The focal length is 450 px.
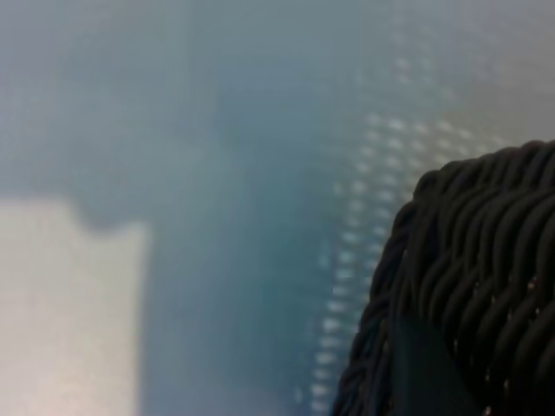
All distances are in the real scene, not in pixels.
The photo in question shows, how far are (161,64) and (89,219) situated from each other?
6.0 cm

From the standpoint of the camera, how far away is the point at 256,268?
17.8 cm

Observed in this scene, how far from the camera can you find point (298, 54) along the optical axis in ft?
0.550

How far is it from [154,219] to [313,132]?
68 millimetres

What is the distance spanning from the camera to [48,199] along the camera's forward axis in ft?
0.506

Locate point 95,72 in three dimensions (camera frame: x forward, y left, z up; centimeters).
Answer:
(15.2, 6.3, 4.2)

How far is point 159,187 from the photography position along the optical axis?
6.44 inches

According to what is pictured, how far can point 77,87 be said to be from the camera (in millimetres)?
151

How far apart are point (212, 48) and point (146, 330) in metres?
0.108

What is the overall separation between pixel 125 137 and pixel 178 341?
0.264 ft

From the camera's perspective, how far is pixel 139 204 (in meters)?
0.163

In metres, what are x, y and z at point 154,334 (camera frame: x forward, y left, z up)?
(0.173, 0.049, -0.053)

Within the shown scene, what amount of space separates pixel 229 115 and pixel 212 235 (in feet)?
0.150

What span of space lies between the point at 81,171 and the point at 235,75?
6.4 centimetres

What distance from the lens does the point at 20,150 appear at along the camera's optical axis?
0.149 metres

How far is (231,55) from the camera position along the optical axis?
0.533 ft

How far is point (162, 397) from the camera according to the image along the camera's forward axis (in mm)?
178

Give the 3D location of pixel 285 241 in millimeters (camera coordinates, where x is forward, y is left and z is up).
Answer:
(179, -1, -18)
